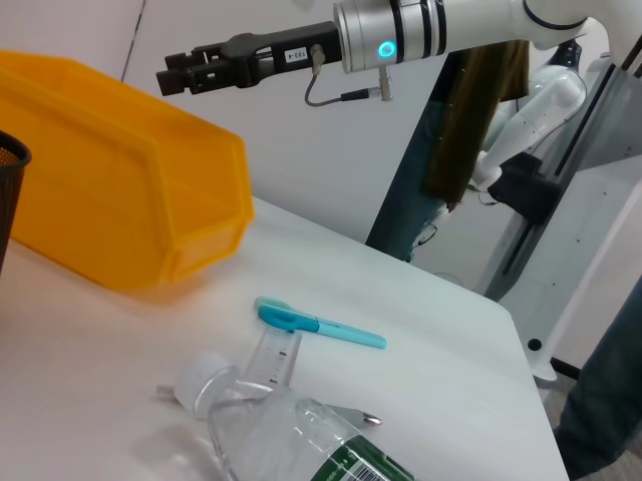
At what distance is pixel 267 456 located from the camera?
0.283 metres

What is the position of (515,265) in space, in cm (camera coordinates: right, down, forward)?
(66.9, 7.4, 204.9)

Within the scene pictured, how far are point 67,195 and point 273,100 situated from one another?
455 mm

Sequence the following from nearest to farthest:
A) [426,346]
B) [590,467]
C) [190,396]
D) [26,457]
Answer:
[26,457]
[190,396]
[426,346]
[590,467]

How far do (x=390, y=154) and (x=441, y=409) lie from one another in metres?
0.448

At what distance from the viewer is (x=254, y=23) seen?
82.2 centimetres

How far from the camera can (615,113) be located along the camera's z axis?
1.861 metres

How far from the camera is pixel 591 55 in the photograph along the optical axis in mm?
2143

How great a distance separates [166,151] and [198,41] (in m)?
0.353

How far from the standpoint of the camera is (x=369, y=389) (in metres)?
0.462

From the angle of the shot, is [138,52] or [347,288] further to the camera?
[138,52]

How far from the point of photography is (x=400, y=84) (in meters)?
0.820

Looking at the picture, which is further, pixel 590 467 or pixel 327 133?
pixel 590 467

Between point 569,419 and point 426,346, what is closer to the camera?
point 426,346

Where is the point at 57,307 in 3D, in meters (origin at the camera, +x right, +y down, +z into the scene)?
(-0.169, 0.042, 0.406)

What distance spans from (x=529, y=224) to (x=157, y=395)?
185.6 centimetres

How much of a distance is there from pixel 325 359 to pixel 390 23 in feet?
0.927

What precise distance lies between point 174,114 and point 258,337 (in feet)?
0.692

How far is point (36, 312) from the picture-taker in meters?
0.392

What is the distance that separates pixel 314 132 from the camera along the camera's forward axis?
0.850 metres

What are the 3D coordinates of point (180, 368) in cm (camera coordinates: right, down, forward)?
(-8.6, 8.1, 39.3)

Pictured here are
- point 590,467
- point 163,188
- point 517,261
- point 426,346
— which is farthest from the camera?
point 517,261

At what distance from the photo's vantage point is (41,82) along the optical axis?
1.757ft
